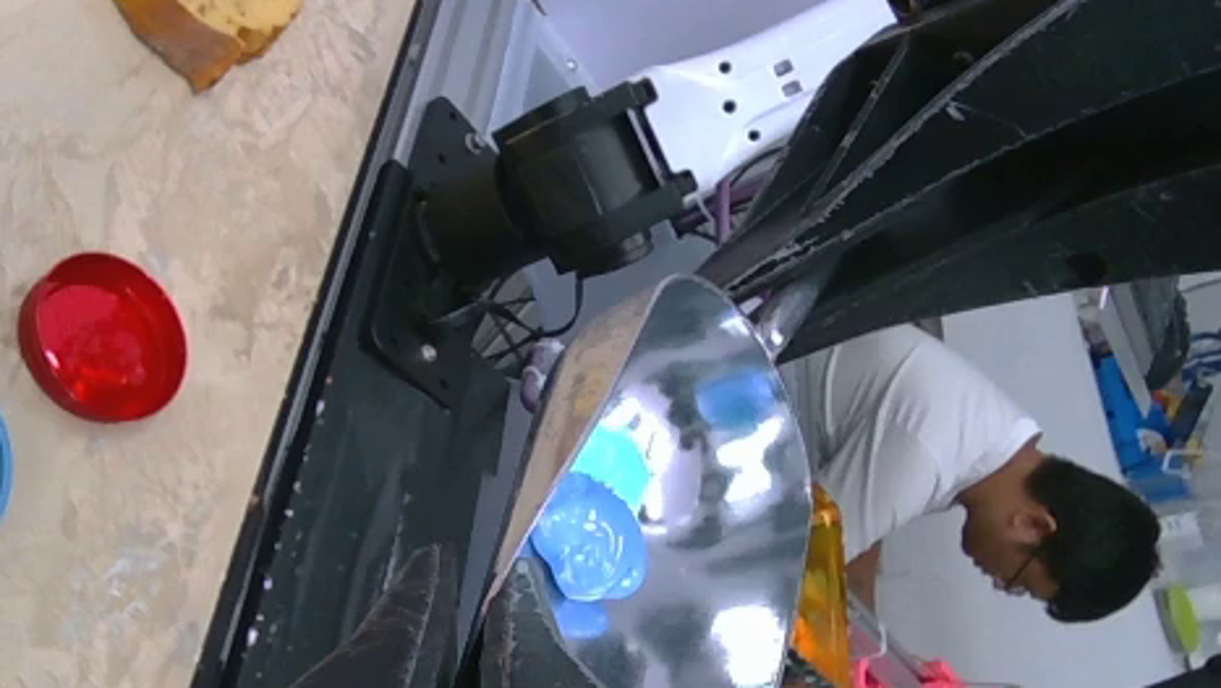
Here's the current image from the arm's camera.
> Is the red lid more than 4cm wide, edge to edge? Return a boolean.
True
> The red lid or the shiny metal scoop: which one is farther away from the camera?
red lid
